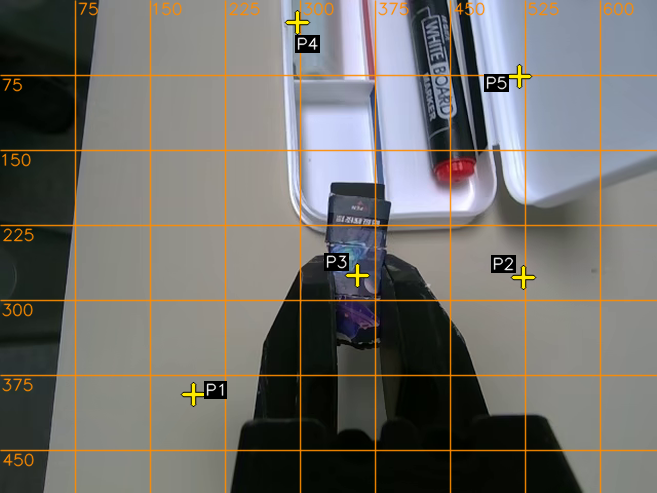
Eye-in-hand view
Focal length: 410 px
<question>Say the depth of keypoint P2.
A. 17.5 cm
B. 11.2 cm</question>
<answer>A</answer>
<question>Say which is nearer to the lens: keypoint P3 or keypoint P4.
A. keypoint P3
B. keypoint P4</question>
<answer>A</answer>
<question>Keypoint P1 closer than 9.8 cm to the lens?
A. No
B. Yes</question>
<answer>A</answer>
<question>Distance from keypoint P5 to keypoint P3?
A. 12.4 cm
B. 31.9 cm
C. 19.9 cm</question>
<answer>A</answer>
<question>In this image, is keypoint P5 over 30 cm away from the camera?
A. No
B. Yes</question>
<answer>A</answer>
